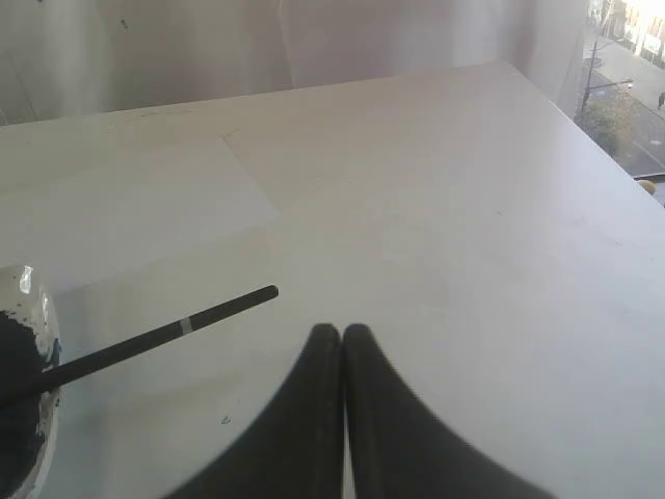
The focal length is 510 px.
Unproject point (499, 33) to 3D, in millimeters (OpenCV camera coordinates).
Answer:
(243, -281, 750)

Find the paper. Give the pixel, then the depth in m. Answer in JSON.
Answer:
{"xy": [136, 208], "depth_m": 0.490}

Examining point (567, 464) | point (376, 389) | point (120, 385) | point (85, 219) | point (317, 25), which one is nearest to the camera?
point (376, 389)

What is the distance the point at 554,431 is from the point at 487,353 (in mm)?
56

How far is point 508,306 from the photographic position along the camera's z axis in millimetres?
336

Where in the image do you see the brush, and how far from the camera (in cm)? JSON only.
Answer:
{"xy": [157, 337], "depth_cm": 30.3}

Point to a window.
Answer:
(623,94)

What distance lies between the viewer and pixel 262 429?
78mm

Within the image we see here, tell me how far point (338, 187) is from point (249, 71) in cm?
37.0

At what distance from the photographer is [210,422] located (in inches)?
11.55

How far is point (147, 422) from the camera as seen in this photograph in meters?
0.298

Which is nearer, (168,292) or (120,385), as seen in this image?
(120,385)

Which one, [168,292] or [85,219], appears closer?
[168,292]

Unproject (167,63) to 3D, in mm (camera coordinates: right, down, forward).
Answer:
(-237, -237, 747)

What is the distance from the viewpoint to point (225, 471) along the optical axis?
0.218 ft

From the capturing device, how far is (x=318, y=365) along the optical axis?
98 millimetres

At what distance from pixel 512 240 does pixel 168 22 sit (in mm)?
571

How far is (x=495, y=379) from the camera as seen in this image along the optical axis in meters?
0.292

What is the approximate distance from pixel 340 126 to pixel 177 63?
1.018ft

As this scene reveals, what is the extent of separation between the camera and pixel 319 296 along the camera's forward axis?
0.363 metres
